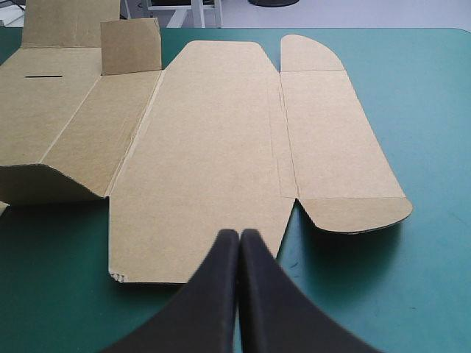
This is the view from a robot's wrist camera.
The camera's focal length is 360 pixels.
For the fingers to line up with the box at (214, 147), the hand should shift 0.026 m left.
The approach-axis offset between the TCP and the box at (214, 147) is 0.297 m.
